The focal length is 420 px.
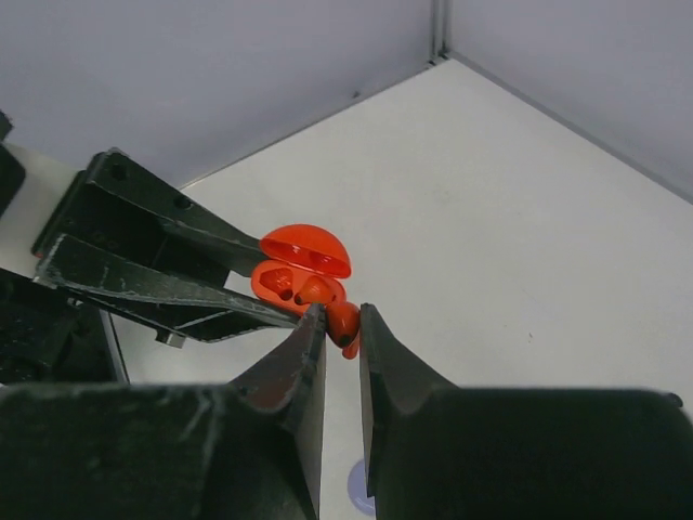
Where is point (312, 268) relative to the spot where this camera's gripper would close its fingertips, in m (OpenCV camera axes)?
(-0.016, -0.015, 0.056)

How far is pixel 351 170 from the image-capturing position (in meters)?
0.643

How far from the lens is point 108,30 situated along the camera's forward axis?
55.2cm

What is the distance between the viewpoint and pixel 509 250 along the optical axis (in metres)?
0.525

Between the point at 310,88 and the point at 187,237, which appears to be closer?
the point at 187,237

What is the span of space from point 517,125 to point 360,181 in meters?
0.266

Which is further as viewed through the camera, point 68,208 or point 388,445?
point 68,208

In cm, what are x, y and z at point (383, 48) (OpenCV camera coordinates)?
(6.7, -40.5, 79.1)

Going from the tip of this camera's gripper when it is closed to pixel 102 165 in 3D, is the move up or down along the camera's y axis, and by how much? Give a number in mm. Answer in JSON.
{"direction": "up", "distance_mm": 65}

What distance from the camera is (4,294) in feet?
0.940

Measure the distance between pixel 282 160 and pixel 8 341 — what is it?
1.421 ft

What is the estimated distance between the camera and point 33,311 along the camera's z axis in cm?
30.6

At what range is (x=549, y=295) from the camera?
0.483 metres

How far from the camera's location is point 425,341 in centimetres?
47.1

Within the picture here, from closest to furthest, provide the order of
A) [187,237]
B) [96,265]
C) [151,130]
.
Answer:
[96,265]
[187,237]
[151,130]

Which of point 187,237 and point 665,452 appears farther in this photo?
point 187,237

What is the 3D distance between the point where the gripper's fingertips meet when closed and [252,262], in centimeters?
9.9

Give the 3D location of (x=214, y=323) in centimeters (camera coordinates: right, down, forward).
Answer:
(-7.7, 3.5, 24.4)

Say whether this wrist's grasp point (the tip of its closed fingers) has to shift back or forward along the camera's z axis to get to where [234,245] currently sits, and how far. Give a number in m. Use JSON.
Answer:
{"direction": "forward", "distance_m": 0.070}

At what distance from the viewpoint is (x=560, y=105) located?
0.662 meters

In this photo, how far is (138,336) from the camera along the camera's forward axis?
52.4 cm

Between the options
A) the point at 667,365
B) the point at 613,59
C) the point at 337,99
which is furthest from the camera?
the point at 337,99

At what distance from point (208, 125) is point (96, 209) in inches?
21.99

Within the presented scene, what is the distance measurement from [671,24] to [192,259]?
1.906 ft

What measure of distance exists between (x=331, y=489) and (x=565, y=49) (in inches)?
25.75

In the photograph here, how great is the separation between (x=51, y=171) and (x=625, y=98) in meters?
0.658

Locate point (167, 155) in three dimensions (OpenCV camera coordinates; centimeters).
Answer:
(-30.8, -18.3, 71.4)
